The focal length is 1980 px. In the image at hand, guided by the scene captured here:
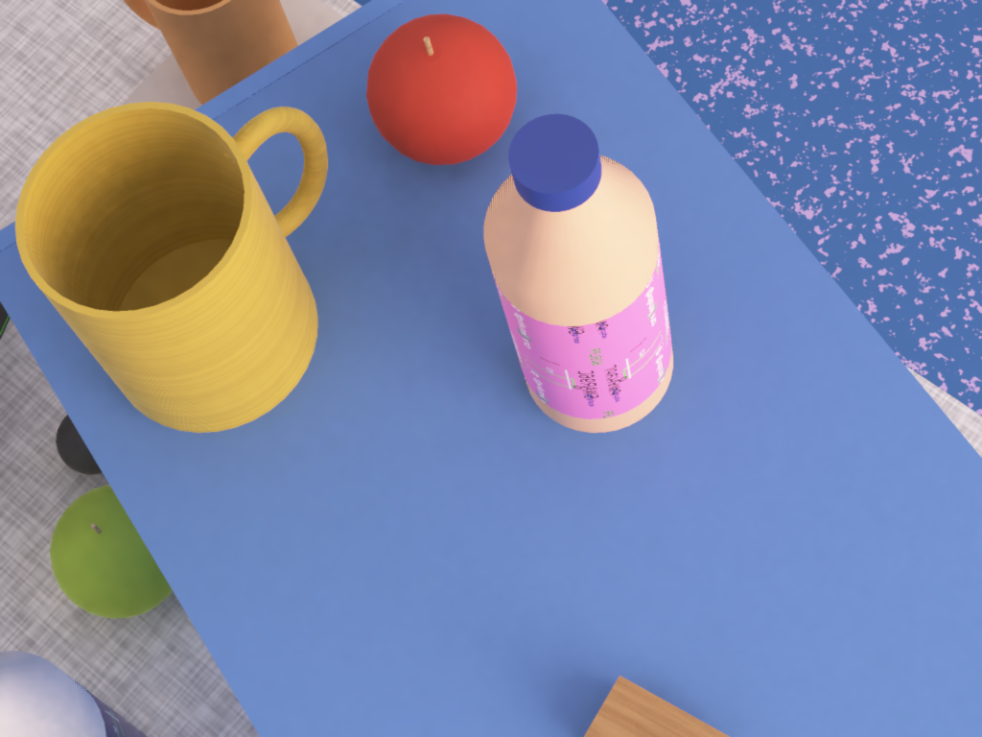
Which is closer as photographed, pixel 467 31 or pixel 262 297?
pixel 262 297

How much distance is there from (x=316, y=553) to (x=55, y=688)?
173 mm

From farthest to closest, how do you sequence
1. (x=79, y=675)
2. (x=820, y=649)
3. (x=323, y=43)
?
(x=79, y=675)
(x=323, y=43)
(x=820, y=649)

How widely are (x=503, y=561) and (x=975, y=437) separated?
40.2cm

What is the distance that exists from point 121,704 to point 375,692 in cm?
36.4

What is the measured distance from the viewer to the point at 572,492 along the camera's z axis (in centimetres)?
79.2

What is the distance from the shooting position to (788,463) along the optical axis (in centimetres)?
78.4

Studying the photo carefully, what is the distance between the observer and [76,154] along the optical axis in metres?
0.76

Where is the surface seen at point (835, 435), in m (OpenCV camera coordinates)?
(0.137, 0.026, 0.787)

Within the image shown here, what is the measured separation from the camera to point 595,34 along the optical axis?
87.5 centimetres

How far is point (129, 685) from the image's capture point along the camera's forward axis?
1.10 meters

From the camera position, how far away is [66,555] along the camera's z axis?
106.4cm

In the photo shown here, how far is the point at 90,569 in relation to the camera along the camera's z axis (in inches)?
41.65

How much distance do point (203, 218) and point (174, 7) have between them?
40.5 cm

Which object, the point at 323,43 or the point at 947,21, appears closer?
the point at 323,43

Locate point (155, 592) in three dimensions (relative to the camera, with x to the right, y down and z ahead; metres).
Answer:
(-0.182, 0.121, 1.073)

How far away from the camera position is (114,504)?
1069 millimetres
